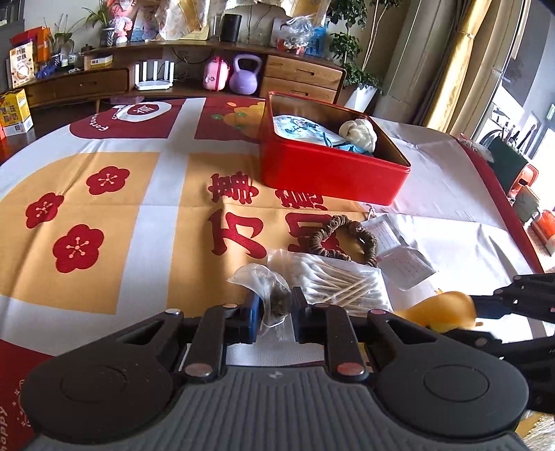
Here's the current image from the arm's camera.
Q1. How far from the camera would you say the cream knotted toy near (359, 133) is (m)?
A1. 0.344 m

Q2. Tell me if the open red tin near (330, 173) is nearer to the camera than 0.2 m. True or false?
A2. false

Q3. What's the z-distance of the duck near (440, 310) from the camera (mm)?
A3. 146 mm

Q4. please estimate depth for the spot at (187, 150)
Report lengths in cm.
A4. 31.8 cm

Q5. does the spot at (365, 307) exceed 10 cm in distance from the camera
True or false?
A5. true

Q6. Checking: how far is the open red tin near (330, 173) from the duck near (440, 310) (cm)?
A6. 18.9 cm

